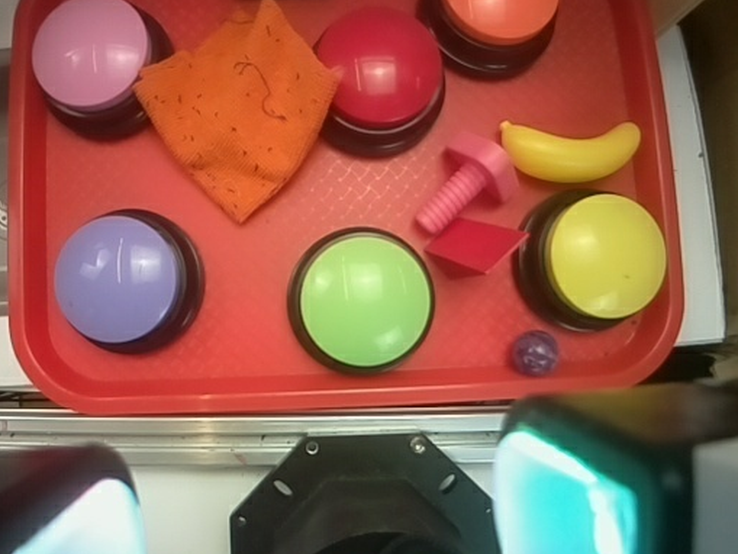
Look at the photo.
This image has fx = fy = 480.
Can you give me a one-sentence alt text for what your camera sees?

A robot's view of a red tray holding colorful domed buttons, a cloth and a few small toys.

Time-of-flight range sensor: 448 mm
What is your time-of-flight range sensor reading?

448 mm

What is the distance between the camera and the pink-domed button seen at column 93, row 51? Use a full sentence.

The photo places the pink-domed button seen at column 93, row 51 at a depth of 255 millimeters.

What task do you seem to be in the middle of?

Possibly pressing buttons or picking up objects

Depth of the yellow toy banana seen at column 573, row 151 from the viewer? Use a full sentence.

Judging by eye, the yellow toy banana seen at column 573, row 151 is 294 millimeters from the camera.

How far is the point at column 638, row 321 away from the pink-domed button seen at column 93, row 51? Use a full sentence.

The segment joining the point at column 638, row 321 and the pink-domed button seen at column 93, row 51 has a length of 367 millimeters.

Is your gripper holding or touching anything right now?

No, nothing that can be seen

